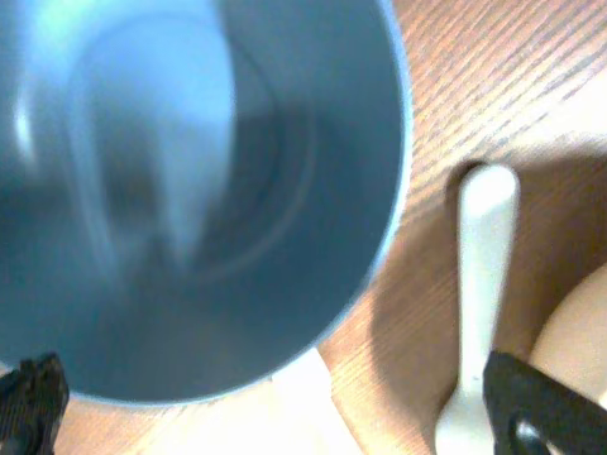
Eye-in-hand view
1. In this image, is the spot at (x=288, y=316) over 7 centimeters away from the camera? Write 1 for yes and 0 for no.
1
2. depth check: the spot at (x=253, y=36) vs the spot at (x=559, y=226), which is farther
The spot at (x=559, y=226).
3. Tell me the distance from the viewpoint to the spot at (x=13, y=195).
About 15.6 centimeters.
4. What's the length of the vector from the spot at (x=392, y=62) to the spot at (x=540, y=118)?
About 9.5 centimeters.
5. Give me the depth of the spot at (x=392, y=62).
About 10.0 centimeters.
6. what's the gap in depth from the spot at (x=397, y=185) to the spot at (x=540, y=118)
About 5.6 centimeters.
